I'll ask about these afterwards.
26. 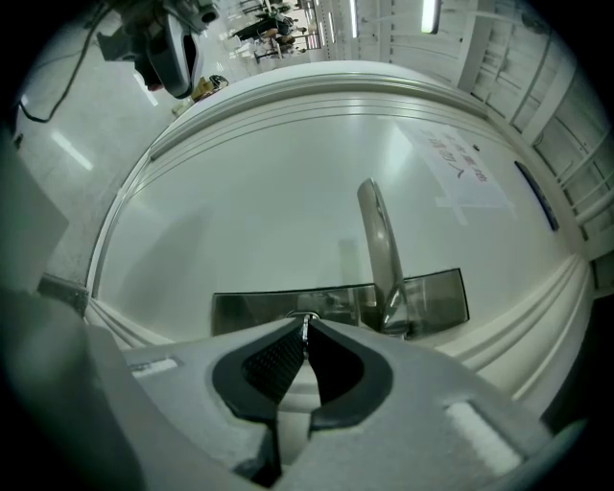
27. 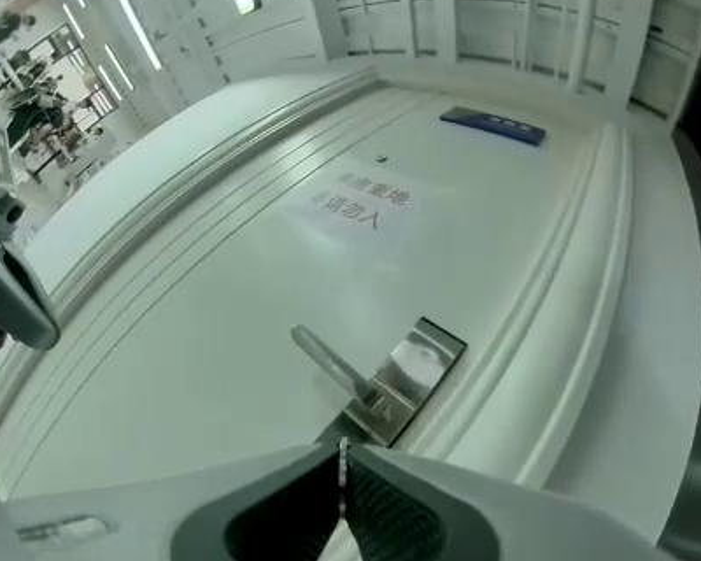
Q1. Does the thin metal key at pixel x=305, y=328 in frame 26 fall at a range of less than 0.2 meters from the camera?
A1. yes

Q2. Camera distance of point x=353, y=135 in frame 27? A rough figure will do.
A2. 0.72 meters

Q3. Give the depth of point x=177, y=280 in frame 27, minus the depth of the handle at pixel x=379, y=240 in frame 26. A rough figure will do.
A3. 0.40 meters

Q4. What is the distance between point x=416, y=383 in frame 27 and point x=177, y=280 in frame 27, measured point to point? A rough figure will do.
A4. 0.51 meters

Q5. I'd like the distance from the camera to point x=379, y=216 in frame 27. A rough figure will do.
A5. 0.48 meters

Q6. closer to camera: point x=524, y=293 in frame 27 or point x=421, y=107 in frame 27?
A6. point x=524, y=293 in frame 27

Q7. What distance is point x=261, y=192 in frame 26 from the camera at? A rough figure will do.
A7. 0.23 meters

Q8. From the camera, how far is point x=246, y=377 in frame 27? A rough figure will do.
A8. 0.34 meters

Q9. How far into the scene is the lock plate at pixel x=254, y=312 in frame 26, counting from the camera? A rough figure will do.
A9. 0.15 meters

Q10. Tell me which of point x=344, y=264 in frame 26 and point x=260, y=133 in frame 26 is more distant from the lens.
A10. point x=260, y=133 in frame 26

